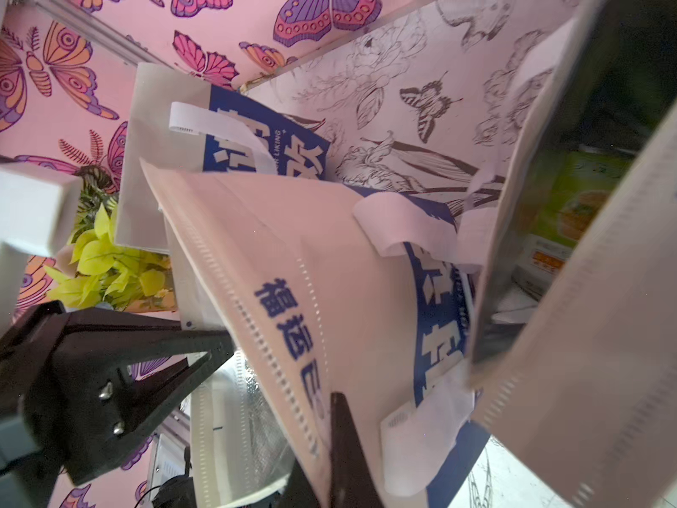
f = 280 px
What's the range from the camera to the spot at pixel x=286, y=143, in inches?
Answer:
15.2 inches.
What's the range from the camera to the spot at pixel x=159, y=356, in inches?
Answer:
5.6 inches.
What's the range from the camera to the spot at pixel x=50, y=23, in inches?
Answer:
20.0 inches.
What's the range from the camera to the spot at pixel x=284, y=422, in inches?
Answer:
2.7 inches.
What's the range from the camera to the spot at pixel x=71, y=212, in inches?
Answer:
4.7 inches.
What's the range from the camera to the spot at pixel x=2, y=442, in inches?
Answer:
3.5 inches.
